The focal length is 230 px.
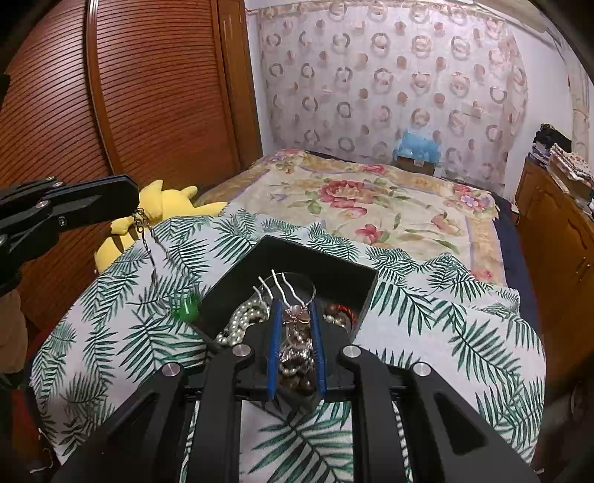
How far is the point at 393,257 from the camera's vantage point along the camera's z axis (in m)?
0.651

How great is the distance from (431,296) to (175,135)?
44.12 inches

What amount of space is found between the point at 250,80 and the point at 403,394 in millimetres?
2401

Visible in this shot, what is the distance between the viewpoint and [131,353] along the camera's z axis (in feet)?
0.674

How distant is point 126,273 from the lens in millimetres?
315

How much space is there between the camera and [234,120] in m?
1.154

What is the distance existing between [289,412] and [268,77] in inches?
92.93

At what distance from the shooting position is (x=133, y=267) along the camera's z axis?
32.4 centimetres

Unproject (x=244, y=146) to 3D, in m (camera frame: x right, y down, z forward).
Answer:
(-0.322, -0.651, 1.307)

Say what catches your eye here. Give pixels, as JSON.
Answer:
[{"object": "green pendant", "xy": [186, 308]}, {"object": "chain", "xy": [140, 223]}, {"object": "flower brooch", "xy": [295, 317]}]

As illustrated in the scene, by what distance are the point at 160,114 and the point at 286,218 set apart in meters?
0.745

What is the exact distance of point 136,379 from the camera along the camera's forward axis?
0.596 feet

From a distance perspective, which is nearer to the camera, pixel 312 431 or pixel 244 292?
pixel 312 431

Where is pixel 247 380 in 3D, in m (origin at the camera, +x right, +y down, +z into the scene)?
(-0.017, 0.044, 0.068)

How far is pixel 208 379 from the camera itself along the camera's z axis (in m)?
0.062

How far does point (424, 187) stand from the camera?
100.2 centimetres

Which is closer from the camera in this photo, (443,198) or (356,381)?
(356,381)

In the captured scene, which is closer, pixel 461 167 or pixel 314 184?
pixel 314 184
